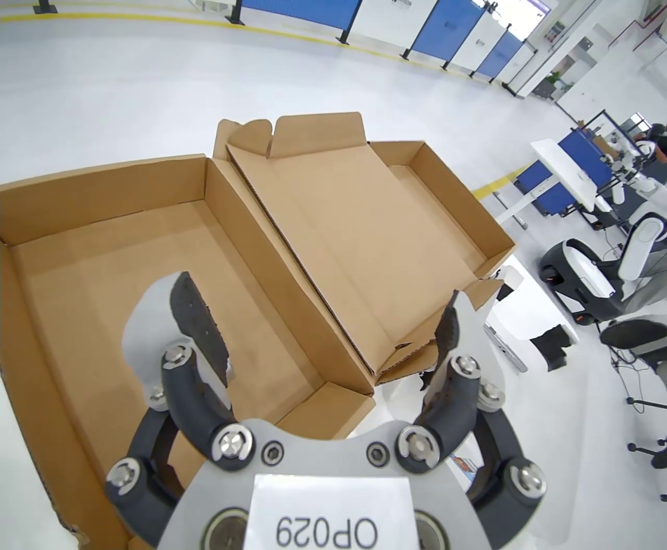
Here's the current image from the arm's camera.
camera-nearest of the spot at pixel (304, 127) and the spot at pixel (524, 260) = The spot at pixel (304, 127).
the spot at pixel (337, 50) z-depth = 2.71 m.
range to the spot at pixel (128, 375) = 0.21 m.
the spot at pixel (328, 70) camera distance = 2.36 m.
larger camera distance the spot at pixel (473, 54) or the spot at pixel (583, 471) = The spot at pixel (473, 54).
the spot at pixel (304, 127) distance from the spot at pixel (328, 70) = 2.73 m.
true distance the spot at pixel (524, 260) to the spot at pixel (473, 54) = 4.63 m.
